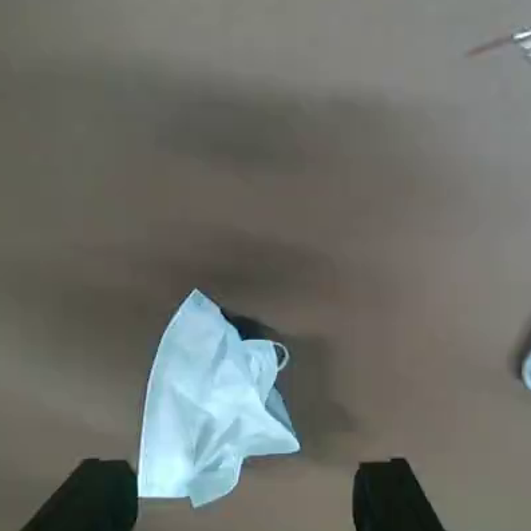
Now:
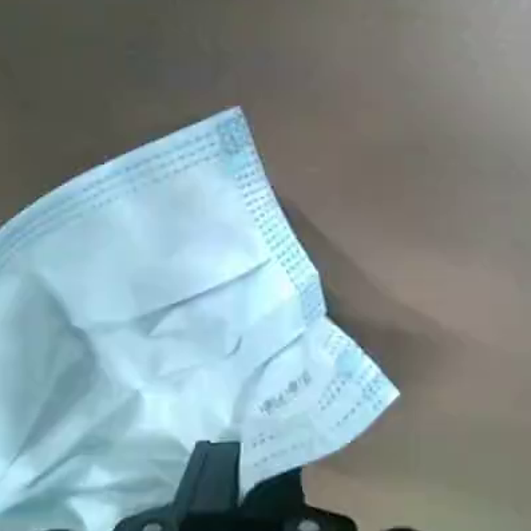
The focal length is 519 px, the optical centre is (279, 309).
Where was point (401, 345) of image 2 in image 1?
[343, 356]
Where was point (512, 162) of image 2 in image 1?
[365, 274]
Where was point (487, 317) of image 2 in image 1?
[376, 339]
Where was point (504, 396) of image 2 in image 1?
[396, 379]
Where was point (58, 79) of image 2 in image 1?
[193, 257]
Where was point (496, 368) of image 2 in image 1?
[388, 364]
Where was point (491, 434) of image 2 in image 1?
[397, 400]
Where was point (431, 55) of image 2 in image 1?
[325, 239]
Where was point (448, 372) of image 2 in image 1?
[367, 368]
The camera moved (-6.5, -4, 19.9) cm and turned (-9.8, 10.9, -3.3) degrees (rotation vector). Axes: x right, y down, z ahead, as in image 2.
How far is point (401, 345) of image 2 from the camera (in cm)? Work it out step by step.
Same point in image 1: (343, 356)
Lens distortion: small
With the camera's turn undone = (343, 356) rotated by (9.8, -10.9, 3.3) degrees = (243, 268)
Disparity in x = 243 - 401 = -158 px
Pixels from centre = 243 - 279 = -36 px
Depth = (focal length * move right - pixels from centre * move ahead) / disparity = (519 * (-6.5) - (-36) * 19.9) / (-158) = (-3373.5 - (-716.4)) / (-158) = -2657.1 / (-158) = 16.8 cm
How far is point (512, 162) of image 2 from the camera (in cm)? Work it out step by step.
Same point in image 1: (365, 274)
Lens distortion: small
With the camera's turn undone = (365, 274) rotated by (9.8, -10.9, 3.3) degrees = (271, 186)
Disparity in x = 271 - 512 = -241 px
Pixels from centre = 271 - 279 = -8 px
Depth = (focal length * move right - pixels from centre * move ahead) / disparity = (519 * (-6.5) - (-8) * 19.9) / (-241) = (-3373.5 - (-159.2)) / (-241) = -3214.3 / (-241) = 13.3 cm
